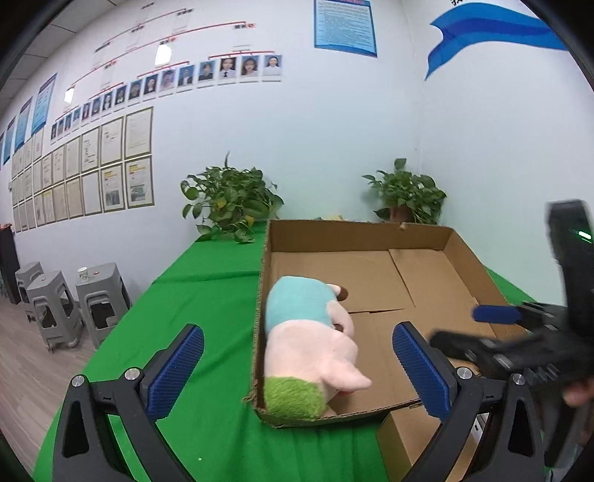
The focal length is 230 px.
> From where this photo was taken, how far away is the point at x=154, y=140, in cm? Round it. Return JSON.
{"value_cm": 116}
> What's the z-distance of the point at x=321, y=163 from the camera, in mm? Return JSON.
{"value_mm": 1330}
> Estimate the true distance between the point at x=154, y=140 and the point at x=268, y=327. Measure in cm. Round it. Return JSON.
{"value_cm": 154}
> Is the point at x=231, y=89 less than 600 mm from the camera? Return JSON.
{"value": false}
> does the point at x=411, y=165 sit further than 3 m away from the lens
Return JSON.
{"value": false}
